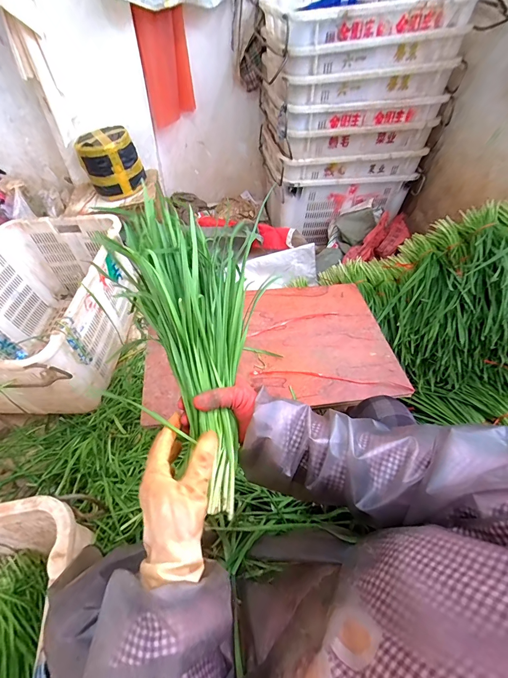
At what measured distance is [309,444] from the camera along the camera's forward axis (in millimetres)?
384

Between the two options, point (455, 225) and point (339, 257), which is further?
point (339, 257)

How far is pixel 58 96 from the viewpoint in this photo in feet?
4.125

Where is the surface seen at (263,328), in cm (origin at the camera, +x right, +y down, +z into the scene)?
(2.5, -2.7, 81.4)

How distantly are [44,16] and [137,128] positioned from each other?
0.443m

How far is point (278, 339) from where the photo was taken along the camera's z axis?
793 millimetres

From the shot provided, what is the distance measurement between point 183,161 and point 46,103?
65.4cm

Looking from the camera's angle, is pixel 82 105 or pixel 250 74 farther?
pixel 250 74

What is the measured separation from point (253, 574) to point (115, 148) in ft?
4.887

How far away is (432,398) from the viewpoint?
93.5 centimetres

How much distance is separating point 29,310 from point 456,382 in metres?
1.571

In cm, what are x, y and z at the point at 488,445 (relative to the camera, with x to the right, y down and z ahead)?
(24.2, 11.0, 32.6)

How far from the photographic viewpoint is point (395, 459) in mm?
367

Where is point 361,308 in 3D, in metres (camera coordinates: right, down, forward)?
(0.301, -0.085, 0.885)

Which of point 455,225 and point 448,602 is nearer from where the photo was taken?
point 448,602

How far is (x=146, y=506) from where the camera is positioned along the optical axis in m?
0.321

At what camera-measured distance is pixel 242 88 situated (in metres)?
1.543

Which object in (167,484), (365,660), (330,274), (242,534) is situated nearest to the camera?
(365,660)

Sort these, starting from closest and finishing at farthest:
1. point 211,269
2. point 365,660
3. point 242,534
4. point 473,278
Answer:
point 365,660 → point 211,269 → point 242,534 → point 473,278

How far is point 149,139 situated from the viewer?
1.532 meters

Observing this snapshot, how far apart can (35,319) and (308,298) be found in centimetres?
115.0

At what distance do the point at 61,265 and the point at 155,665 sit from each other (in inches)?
58.10

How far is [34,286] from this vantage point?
132.9 centimetres
